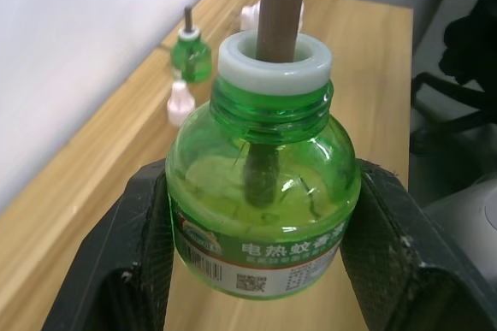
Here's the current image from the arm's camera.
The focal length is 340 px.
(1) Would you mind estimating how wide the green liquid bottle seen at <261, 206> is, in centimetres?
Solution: Maybe 4.2 cm.
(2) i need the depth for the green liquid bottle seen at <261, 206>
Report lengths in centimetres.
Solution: Approximately 6.6 cm.
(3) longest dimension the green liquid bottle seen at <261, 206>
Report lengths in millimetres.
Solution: I'd say 60 mm.
